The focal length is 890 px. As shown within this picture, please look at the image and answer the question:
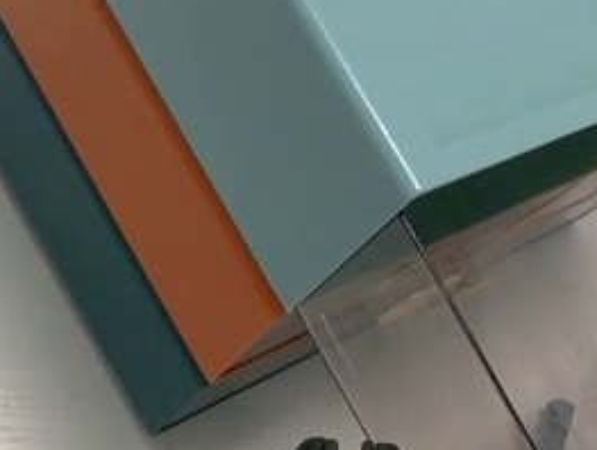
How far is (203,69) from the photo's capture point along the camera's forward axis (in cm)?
27.0

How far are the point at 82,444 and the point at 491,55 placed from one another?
0.248 m

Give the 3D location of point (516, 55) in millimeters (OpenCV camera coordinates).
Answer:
(62, -47, 256)

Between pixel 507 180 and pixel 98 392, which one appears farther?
pixel 98 392

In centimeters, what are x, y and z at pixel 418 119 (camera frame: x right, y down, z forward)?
(3.0, -2.6, 22.7)

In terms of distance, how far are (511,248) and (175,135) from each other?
0.307m

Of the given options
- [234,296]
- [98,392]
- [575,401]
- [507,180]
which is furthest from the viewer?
[575,401]

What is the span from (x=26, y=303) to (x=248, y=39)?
0.212 meters

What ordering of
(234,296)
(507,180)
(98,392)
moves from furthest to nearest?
(98,392) > (507,180) > (234,296)

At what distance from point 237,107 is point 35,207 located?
0.583ft

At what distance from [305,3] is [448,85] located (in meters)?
0.042

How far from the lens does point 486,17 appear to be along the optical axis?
25.8 cm

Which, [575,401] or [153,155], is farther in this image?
[575,401]

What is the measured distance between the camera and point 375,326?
0.248 meters

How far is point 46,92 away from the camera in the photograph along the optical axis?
35.7 centimetres

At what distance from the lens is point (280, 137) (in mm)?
250

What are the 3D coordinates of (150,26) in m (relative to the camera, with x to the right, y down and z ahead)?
(-0.043, -0.058, 0.283)

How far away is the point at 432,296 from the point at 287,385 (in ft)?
0.767

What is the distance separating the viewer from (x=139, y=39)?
0.954ft

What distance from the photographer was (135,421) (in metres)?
0.404

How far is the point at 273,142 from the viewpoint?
0.830 feet

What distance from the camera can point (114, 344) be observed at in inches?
15.33
